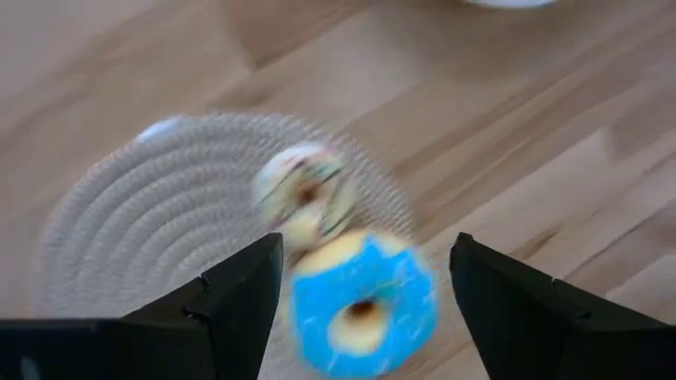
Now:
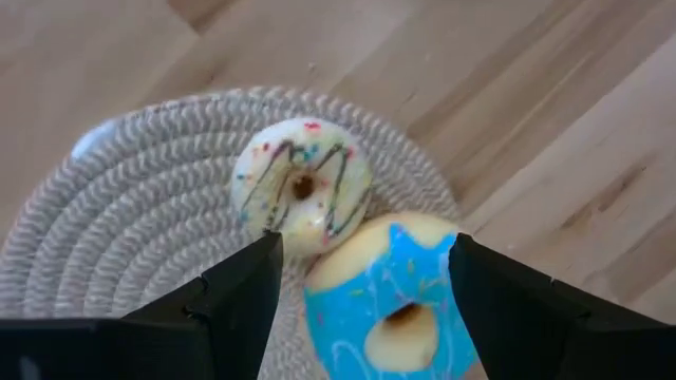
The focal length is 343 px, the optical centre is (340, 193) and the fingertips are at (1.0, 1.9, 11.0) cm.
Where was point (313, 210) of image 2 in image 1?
[311, 215]
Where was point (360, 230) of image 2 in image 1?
[341, 236]
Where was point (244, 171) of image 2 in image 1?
[266, 176]
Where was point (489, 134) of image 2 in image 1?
[450, 183]
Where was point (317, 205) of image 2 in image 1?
[315, 211]
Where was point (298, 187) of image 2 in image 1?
[305, 195]
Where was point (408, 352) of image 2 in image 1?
[359, 339]
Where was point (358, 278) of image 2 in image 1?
[333, 272]
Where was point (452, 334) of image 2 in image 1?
[397, 330]
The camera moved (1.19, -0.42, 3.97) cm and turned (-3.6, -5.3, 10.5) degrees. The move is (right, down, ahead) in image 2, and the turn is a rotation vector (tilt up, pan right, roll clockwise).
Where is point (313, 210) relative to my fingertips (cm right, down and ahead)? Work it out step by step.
Same point in image 1: (311, 215)
Lens distortion: small
Without the rotation = (311, 215) rotated by (3.6, 5.3, -10.5) degrees = (345, 195)
Shift in x = 345 − 313 = 32 px
Pixels from centre = 345 − 340 = 5 px
Depth = (focal length × move right − pixels from centre × move ahead) ÷ shift = (343 × 1.19 − 5 × 3.97) ÷ 32 = (408.17 − 19.85) ÷ 32 = 388.32 ÷ 32 = 12.1 cm
Right of the camera = (x − centre x) × depth ÷ focal length = (313 − 340) × 12.1 ÷ 343 = -1.0 cm
Down from the camera = (y − centre y) × depth ÷ focal length = (210 − 193) × 12.1 ÷ 343 = 0.6 cm
From the fingertips = (right, down, depth) − fingertips = (-1.0, 0.6, 12.1) − (1.0, 1.9, 11.0) = (-2.0, -1.3, 1.1) cm
Would the fingertips close on that exact spot? no
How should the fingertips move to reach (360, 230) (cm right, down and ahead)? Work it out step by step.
Same point in image 1: (341, 236)
Lens distortion: small
Without the rotation = (341, 236) rotated by (3.6, 5.3, -10.5) degrees = (378, 211)
Shift in y = 211 − 230 = -19 px
Pixels from centre = 211 − 193 = 18 px
Depth = (focal length × move down − pixels from centre × move ahead) ÷ shift = (343 × (-0.42) − 18 × 3.97) ÷ (-19) = (-144.06 − 71.46) ÷ (-19) = -215.52 ÷ (-19) = 11.3 cm
Right of the camera = (x − centre x) × depth ÷ focal length = (360 − 340) × 11.3 ÷ 343 = 0.7 cm
Down from the camera = (y − centre y) × depth ÷ focal length = (230 − 193) × 11.3 ÷ 343 = 1.2 cm
From the fingertips = (right, down, depth) − fingertips = (0.7, 1.2, 11.3) − (1.0, 1.9, 11.0) = (-0.3, -0.7, 0.3) cm
Would the fingertips close on that exact spot? maybe
